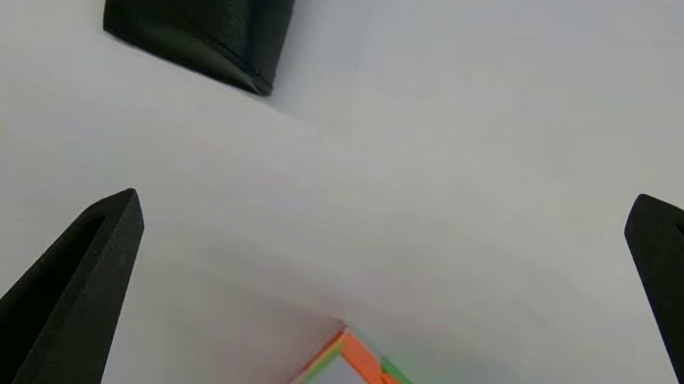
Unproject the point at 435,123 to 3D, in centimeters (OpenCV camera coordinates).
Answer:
(4.0, -2.9, 27.6)

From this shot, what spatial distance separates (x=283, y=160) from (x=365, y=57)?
0.06 metres

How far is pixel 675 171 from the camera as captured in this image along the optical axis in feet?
0.89

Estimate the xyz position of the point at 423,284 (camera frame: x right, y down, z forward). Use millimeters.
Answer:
(34, 40, 268)

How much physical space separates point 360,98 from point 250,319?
107 millimetres

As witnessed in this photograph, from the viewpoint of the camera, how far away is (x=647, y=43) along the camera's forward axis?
279 mm

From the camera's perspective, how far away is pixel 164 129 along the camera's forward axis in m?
0.28

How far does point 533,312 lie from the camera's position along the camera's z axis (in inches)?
10.47

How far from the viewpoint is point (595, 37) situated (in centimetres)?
28.0

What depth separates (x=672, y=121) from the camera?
274mm

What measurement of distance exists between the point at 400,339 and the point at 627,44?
0.522 feet

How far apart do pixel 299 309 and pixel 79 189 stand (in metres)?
0.11

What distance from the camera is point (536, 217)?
0.27 metres

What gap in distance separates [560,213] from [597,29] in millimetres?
81

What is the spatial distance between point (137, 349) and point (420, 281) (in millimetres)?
127

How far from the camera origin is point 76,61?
0.943 feet

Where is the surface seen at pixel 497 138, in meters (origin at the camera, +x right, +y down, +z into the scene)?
(0.066, -0.022, 0.275)

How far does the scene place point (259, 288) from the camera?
0.889ft
